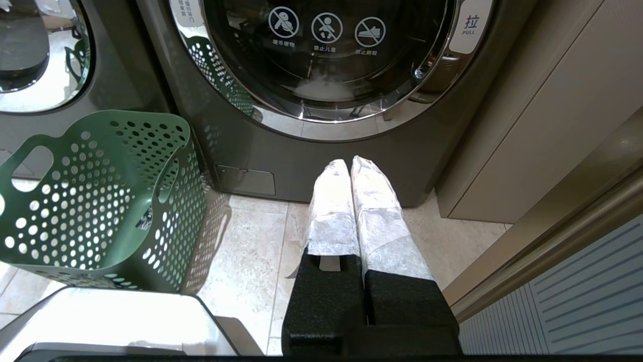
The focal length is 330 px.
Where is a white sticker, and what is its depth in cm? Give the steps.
Position in the image: (467, 28)
Edge pixels: (458, 21), (484, 29)
Apparent size = √((484 - 458)² + (29 - 21)²) = 27 px
Physical size ≈ 4.6 cm
Depth = focal length · physical size / apparent size = 330 · 4.6 / 27 = 56.2 cm
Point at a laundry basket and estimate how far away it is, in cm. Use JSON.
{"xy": [99, 230], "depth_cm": 80.6}
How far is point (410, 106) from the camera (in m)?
0.660
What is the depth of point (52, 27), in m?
0.598
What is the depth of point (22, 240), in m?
0.611
